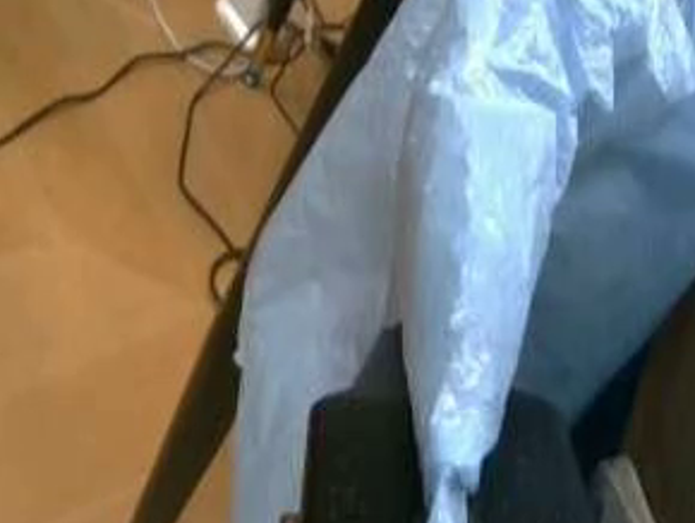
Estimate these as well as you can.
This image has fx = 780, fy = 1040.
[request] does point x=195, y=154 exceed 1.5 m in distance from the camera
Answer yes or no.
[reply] no
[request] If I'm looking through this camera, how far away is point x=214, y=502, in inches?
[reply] roughly 35.4 in
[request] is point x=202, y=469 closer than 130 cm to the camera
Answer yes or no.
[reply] yes
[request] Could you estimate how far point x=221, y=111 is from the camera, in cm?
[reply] roughly 124.2 cm
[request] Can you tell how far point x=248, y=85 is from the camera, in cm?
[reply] roughly 130.4 cm
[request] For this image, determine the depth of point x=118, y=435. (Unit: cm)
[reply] roughly 90.6 cm
